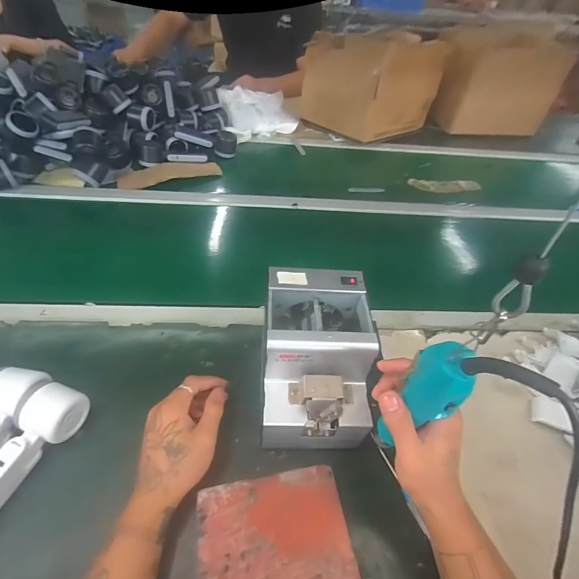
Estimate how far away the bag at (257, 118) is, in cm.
108.6
